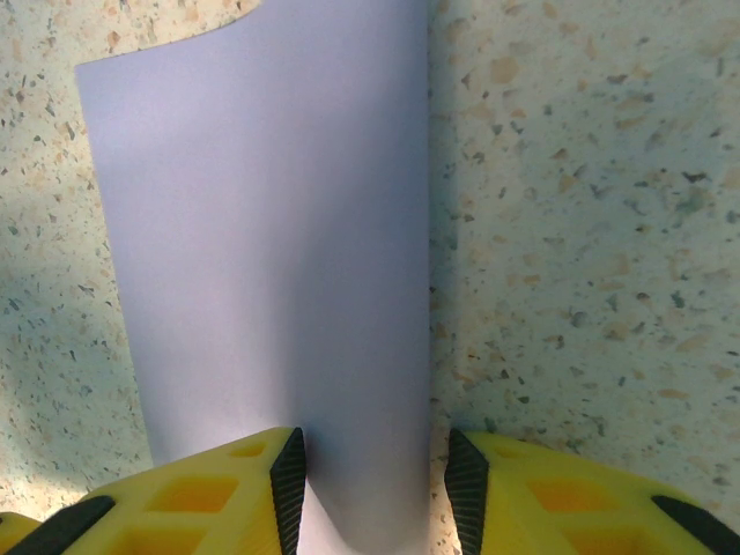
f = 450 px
[request] pointing at the paper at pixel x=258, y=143: required horizontal and vertical move
Answer in inches. Format: JSON Use signs: + is right and up.
[reply] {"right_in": -1.0, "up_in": 2.2}
